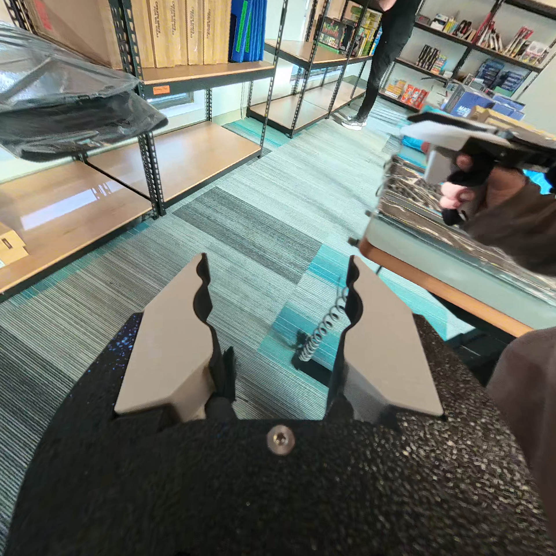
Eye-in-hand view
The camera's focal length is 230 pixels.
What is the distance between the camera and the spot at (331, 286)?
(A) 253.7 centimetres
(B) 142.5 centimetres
(B) 142.5 centimetres

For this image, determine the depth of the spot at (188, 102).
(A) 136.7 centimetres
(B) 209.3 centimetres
(B) 209.3 centimetres

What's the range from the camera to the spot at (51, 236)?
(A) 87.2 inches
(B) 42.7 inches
(B) 42.7 inches

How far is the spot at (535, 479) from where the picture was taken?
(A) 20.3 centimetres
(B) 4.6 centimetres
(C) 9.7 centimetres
(A) 20.3 centimetres

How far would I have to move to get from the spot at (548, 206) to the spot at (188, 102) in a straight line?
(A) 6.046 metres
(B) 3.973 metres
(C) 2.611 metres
(C) 2.611 metres

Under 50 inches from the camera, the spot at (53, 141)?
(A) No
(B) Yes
(B) Yes

